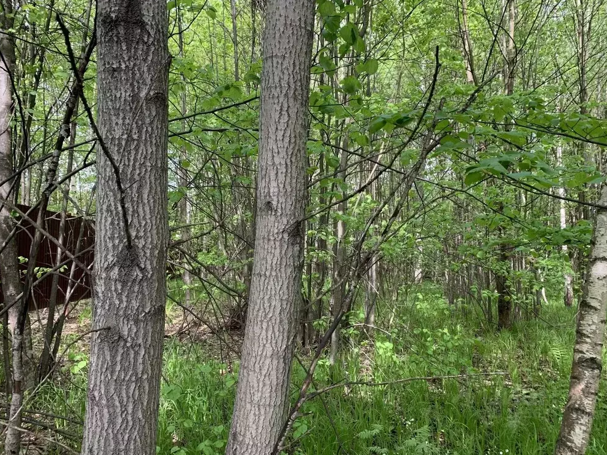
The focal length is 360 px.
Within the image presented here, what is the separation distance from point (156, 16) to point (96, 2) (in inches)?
5.9

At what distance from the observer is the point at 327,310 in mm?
5658

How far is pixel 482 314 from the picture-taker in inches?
267

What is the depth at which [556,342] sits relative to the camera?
4.75 metres

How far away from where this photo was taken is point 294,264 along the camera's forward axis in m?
1.21

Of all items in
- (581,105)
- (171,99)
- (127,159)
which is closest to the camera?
(127,159)

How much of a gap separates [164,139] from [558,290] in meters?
5.66

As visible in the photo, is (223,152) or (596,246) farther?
(223,152)

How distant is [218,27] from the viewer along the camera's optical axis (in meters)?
7.22

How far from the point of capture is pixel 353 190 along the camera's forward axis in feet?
21.9

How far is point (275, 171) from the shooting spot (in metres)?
1.21

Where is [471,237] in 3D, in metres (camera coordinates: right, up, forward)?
(2.02, -0.11, 4.28)

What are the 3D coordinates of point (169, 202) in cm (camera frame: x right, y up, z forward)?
(-144, 27, 388)

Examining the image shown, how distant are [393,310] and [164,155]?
544 cm

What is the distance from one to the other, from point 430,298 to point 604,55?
6.38m

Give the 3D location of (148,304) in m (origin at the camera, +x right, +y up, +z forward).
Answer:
(-0.45, -0.22, 1.04)

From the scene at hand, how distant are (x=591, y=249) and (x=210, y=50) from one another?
5.86 meters

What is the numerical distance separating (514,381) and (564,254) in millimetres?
1515

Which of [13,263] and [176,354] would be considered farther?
[176,354]

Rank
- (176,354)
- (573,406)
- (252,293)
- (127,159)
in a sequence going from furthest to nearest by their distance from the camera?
(176,354) → (573,406) → (252,293) → (127,159)

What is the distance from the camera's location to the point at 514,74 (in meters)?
5.19

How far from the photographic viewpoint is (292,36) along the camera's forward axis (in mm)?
1217

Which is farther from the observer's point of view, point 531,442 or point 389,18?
point 389,18
